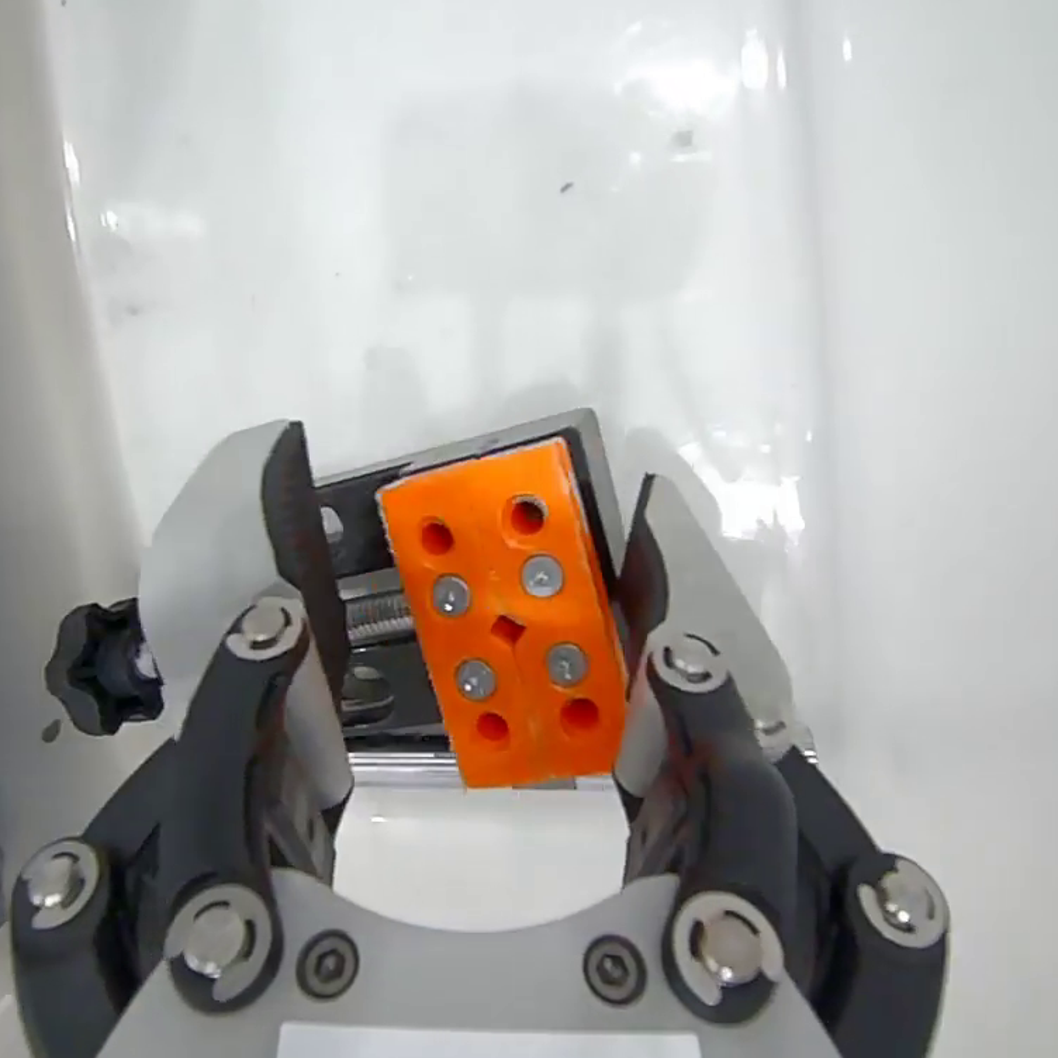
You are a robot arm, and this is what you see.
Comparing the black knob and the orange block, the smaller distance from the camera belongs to the orange block.
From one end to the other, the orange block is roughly 57 mm.
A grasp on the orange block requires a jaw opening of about 33 mm.
